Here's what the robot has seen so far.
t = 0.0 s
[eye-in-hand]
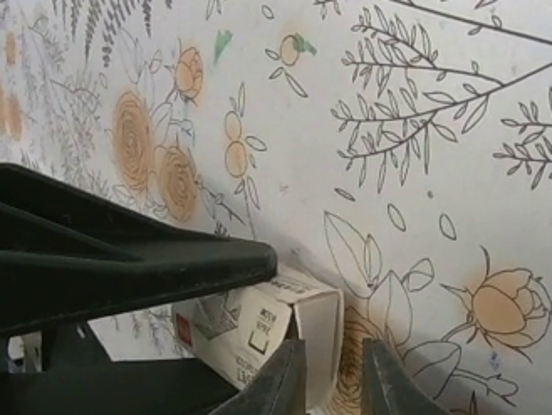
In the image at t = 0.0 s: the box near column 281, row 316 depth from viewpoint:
15.5 cm.
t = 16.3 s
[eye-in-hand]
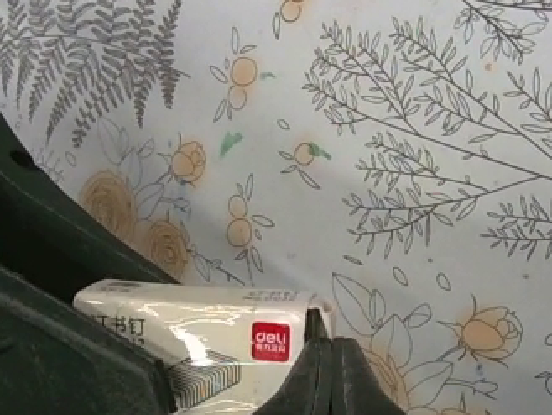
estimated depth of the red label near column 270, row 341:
14.5 cm.
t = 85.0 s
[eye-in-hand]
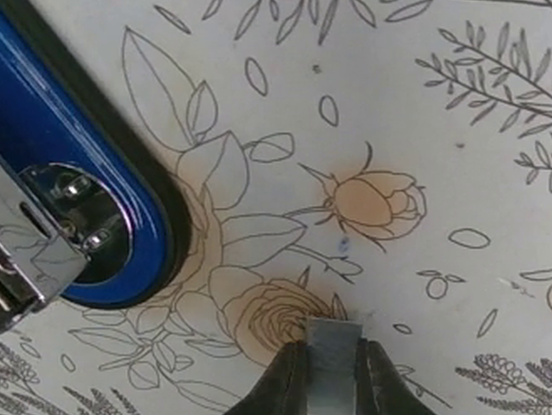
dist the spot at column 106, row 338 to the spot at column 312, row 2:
9.7 cm.
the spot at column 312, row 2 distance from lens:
12.4 cm.
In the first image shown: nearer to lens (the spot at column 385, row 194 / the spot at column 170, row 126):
The spot at column 385, row 194.
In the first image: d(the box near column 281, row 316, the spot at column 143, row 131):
13.2 cm.
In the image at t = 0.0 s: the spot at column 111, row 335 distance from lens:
31.9 cm.
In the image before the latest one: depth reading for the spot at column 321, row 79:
23.5 cm.
